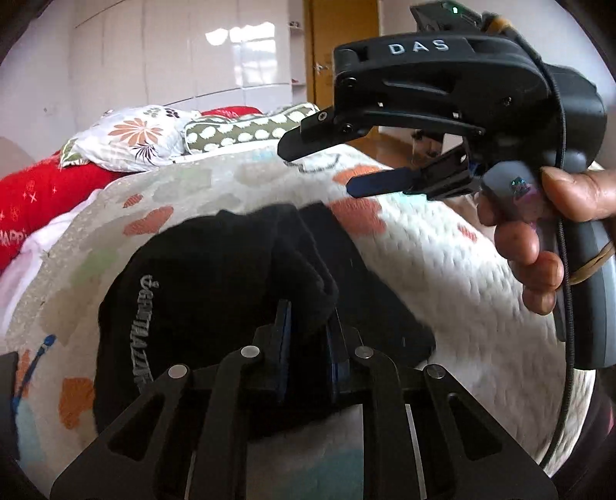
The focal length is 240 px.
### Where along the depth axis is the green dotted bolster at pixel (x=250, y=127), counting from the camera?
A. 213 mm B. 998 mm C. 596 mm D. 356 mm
C

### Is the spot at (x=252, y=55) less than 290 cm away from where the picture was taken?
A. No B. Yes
B

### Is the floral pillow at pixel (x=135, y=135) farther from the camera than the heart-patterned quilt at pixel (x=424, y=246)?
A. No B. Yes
B

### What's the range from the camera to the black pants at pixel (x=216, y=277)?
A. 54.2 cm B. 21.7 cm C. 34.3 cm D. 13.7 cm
D

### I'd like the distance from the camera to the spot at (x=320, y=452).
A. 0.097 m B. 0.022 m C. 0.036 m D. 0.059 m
A

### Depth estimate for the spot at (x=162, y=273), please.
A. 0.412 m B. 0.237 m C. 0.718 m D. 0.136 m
D

